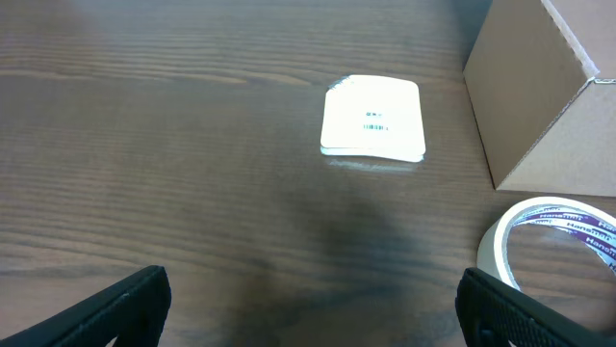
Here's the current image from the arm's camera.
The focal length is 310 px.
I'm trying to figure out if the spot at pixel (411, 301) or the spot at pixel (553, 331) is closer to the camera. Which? spot at pixel (553, 331)
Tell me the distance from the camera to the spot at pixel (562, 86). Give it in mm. 161
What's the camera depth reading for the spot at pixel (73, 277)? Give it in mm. 198
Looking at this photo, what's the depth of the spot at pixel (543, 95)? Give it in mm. 175
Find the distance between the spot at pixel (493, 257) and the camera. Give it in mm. 172
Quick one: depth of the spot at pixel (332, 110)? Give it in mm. 255
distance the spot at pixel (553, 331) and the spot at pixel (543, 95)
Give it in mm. 161
